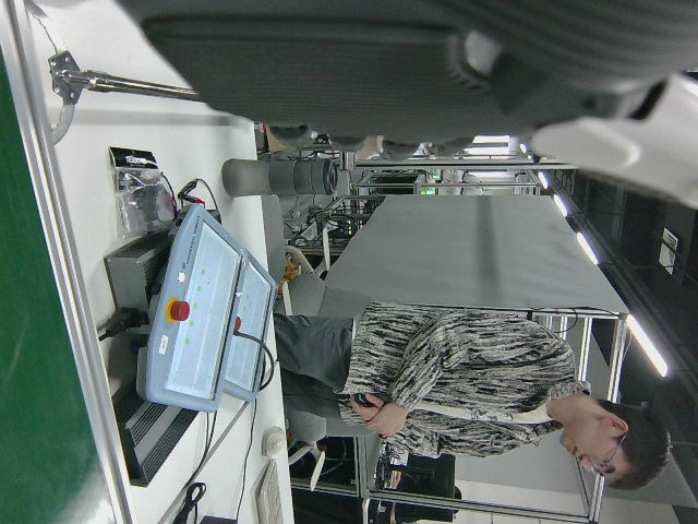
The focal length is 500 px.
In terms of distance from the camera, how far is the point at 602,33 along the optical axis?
6.5 cm

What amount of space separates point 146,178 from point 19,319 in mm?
548

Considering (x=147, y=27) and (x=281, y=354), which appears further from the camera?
(x=281, y=354)

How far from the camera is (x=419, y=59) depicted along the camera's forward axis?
79 mm

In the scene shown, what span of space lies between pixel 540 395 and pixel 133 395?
3.521ft

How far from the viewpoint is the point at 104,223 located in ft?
2.284

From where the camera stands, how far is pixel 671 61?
69 mm

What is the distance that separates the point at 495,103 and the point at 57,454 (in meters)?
0.333

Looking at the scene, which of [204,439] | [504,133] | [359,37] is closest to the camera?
[359,37]

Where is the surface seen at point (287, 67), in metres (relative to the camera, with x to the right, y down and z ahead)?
(-0.011, -0.032, 0.084)

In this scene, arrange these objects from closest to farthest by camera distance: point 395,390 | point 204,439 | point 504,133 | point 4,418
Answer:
point 504,133, point 4,418, point 204,439, point 395,390

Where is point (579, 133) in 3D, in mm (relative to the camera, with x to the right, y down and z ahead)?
(41, -22, 90)

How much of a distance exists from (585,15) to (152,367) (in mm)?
689

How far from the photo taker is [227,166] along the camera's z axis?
3.457 ft

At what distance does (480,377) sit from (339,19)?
1413mm

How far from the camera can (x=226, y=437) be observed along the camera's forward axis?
3.401ft

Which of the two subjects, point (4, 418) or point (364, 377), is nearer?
point (4, 418)

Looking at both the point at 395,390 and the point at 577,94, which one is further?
the point at 395,390

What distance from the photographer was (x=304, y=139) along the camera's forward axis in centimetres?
12.6

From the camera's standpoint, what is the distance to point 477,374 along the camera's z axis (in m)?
1.395

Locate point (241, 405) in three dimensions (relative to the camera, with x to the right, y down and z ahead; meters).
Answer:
(-0.239, 0.319, 1.103)

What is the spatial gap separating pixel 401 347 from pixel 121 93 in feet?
3.284

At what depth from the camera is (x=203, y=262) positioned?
31.35 inches
